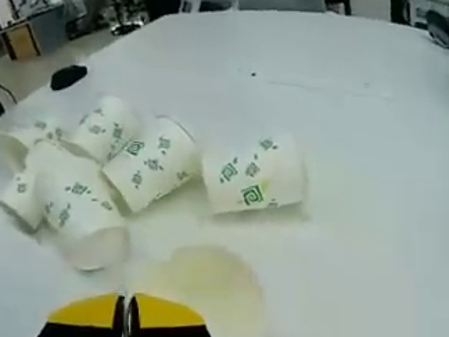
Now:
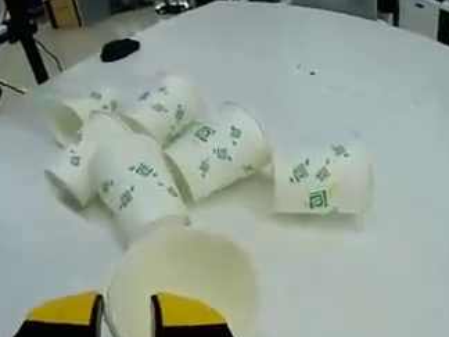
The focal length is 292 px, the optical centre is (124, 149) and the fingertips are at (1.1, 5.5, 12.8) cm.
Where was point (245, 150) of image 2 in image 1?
[176, 158]
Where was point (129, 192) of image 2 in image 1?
[66, 210]
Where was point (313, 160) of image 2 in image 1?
[241, 157]
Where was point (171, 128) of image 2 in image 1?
[111, 147]
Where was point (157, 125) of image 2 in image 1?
[97, 146]
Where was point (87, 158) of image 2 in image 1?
[32, 184]
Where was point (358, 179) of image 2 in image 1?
[290, 169]
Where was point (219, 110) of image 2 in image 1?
[153, 124]
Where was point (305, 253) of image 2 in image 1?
[248, 248]
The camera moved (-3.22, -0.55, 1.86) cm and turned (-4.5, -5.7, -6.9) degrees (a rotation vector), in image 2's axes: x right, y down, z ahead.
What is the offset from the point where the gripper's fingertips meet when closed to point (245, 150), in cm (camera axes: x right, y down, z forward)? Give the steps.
Same point in image 1: (176, 158)
Lens distortion: too large to triangulate
Estimated depth ≈ 23.8 cm
Right of the camera ≈ 10.6 cm
Down from the camera ≈ 0.1 cm
From the fingertips = (right, down, depth) - fingertips = (10.6, 0.1, 23.8) - (1.1, 5.5, 12.8) = (9.5, -5.4, 11.0) cm
Would closing now pinch that exact spot? no
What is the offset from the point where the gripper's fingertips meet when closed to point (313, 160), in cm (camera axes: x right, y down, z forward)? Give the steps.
Same point in image 1: (241, 157)
Lens distortion: too large to triangulate
Estimated depth ≈ 19.6 cm
Right of the camera ≈ 15.0 cm
Down from the camera ≈ 0.8 cm
From the fingertips = (right, down, depth) - fingertips = (15.0, 0.8, 19.6) - (1.1, 5.5, 12.8) = (13.9, -4.7, 6.8) cm
Would closing now pinch that exact spot? no
